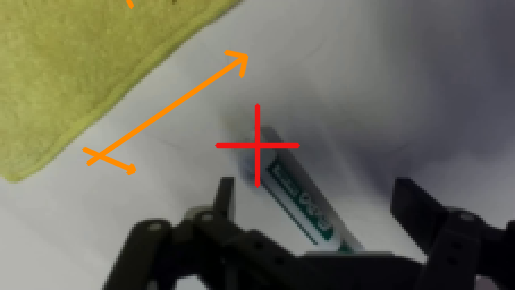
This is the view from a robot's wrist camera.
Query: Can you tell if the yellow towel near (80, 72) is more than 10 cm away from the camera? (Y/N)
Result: Y
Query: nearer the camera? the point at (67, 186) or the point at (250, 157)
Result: The point at (250, 157)
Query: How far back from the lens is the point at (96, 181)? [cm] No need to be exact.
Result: Around 18 cm
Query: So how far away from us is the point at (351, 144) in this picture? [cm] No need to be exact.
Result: Around 17 cm
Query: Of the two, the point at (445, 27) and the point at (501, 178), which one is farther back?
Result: The point at (501, 178)
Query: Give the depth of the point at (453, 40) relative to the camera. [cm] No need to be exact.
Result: Around 14 cm
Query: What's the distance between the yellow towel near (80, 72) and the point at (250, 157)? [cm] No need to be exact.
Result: Around 9 cm
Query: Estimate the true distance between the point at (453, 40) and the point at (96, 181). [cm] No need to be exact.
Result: Around 21 cm
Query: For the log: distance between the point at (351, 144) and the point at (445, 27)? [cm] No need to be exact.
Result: Around 7 cm
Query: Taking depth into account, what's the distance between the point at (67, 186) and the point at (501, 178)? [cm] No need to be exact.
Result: Around 26 cm
